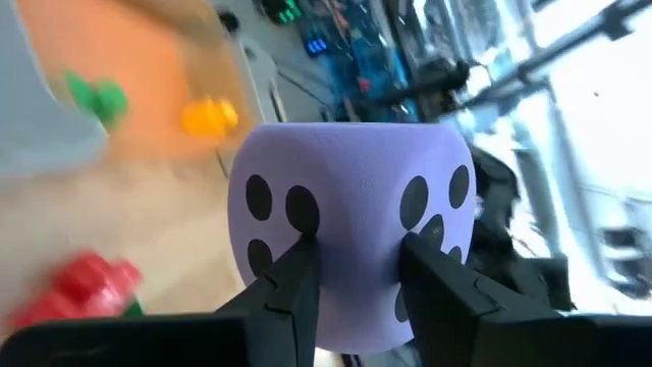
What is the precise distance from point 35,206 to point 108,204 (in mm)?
54

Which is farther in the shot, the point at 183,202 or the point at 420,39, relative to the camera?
the point at 420,39

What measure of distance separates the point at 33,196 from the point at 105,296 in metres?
0.080

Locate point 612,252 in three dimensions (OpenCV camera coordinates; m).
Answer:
(3.202, 0.734, 3.680)

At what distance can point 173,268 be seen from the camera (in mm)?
308

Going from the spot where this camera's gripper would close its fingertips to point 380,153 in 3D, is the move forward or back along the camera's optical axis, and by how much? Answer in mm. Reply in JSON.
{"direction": "back", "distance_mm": 18}

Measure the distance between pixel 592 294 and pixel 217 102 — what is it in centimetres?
491.4

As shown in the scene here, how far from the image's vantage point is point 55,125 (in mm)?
178

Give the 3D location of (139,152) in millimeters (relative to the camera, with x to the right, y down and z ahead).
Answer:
(-179, -33, 309)

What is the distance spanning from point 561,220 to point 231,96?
14.575 ft

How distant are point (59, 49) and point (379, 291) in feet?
1.026

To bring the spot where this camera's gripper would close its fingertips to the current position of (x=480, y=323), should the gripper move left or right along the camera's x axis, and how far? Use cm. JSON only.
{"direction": "right", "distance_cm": 1.7}

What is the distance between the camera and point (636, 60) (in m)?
2.992

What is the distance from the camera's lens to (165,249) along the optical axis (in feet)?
1.003

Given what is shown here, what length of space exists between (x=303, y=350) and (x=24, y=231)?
0.221 meters

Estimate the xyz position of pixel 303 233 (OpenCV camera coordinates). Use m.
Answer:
(-0.008, 0.014, 0.101)

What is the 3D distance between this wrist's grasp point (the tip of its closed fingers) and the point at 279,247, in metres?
0.027

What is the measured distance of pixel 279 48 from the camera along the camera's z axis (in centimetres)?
451.4

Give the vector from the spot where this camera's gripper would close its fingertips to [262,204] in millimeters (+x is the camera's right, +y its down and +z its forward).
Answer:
(-32, -13, 2)

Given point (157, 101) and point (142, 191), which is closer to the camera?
point (142, 191)

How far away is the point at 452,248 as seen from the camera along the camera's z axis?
12.1cm

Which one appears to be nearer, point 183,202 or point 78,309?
point 78,309

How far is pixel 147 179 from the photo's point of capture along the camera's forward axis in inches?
12.24

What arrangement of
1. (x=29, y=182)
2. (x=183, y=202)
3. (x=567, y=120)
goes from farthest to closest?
1. (x=567, y=120)
2. (x=183, y=202)
3. (x=29, y=182)

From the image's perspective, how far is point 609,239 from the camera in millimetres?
3670

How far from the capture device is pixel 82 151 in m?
0.175

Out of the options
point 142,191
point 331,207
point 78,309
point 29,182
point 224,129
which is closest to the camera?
point 331,207
